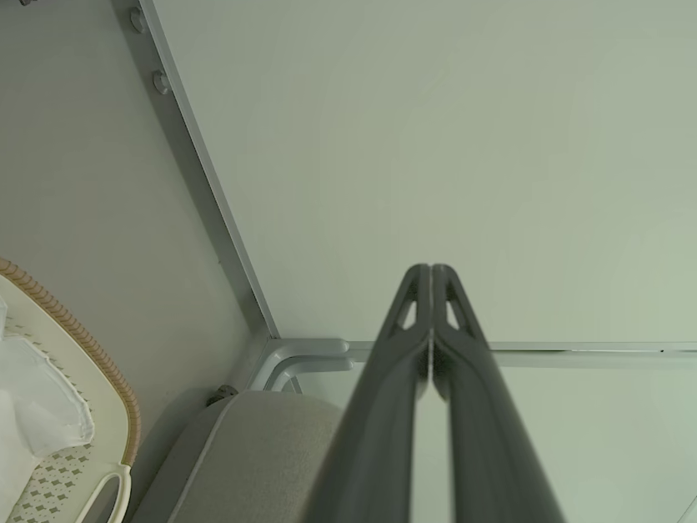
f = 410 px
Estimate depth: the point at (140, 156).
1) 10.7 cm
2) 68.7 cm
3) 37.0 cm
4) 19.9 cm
2)
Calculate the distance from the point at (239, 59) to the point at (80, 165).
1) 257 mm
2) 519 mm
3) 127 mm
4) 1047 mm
1)
